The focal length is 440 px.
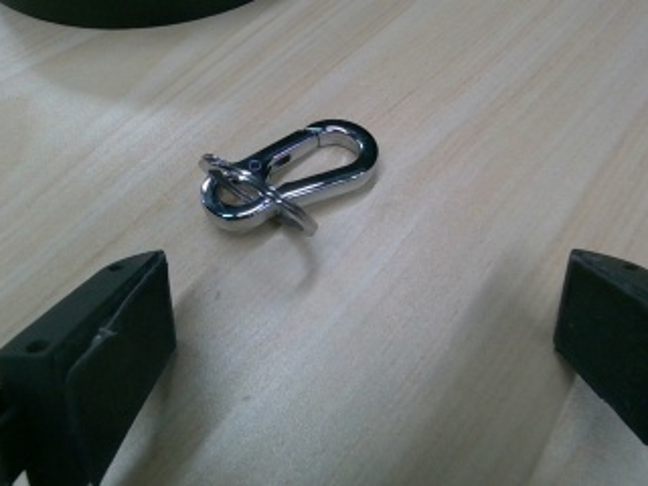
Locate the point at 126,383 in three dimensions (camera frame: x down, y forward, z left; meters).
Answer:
(0.022, 0.070, 0.031)

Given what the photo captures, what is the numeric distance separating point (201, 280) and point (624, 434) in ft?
0.32

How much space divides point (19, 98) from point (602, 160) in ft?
0.57

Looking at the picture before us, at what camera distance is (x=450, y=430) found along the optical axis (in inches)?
3.56

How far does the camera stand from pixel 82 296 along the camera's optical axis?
6.8 cm

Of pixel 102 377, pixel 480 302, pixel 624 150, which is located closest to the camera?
pixel 102 377

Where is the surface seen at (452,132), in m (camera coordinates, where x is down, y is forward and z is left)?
(-0.032, 0.128, -0.037)

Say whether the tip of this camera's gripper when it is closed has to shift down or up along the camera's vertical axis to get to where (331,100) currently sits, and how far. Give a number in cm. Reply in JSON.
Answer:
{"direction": "up", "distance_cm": 5.1}

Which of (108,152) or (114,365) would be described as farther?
(108,152)

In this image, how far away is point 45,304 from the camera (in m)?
0.10

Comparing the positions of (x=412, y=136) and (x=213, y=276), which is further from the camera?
(x=412, y=136)

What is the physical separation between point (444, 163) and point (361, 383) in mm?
65

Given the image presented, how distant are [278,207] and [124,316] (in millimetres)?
47

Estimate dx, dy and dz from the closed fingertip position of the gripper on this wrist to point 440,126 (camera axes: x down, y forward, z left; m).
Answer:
(-0.042, 0.015, -0.025)

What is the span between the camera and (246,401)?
93 millimetres

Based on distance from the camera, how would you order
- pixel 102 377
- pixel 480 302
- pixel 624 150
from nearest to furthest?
pixel 102 377 < pixel 480 302 < pixel 624 150

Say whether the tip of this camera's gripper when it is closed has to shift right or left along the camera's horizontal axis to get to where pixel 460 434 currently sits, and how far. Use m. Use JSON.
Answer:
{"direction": "right", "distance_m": 0.019}

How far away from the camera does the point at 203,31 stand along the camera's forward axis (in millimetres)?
148

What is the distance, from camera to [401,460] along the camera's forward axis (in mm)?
88

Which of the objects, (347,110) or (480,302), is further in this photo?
(347,110)

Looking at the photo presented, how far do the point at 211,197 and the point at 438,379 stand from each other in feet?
0.23

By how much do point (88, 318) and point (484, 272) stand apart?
86mm

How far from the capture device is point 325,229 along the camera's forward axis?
0.11 m

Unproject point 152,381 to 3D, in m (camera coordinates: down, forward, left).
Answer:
(0.025, 0.078, 0.030)

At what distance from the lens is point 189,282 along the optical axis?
10.5 cm

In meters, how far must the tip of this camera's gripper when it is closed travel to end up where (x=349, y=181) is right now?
0.02

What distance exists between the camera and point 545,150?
12.5 centimetres
